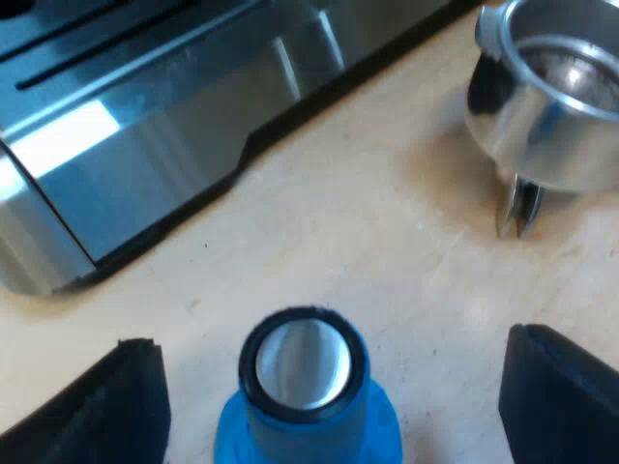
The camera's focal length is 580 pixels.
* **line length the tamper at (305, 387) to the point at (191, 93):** 0.108 meters
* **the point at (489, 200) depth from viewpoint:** 0.218 meters
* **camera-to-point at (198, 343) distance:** 0.186 meters
